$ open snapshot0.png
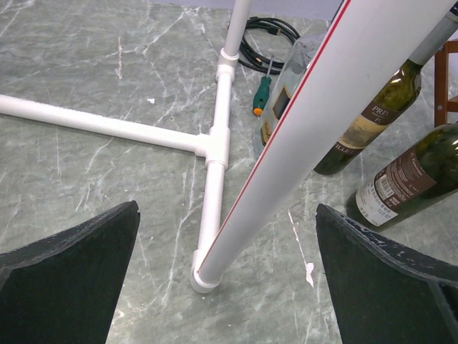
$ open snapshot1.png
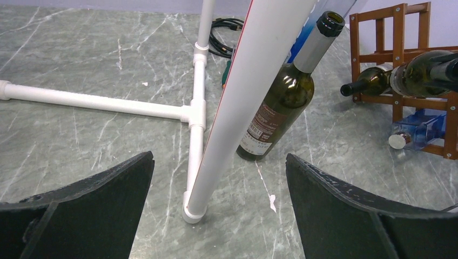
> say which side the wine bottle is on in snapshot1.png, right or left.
right
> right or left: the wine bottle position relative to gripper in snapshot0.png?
right
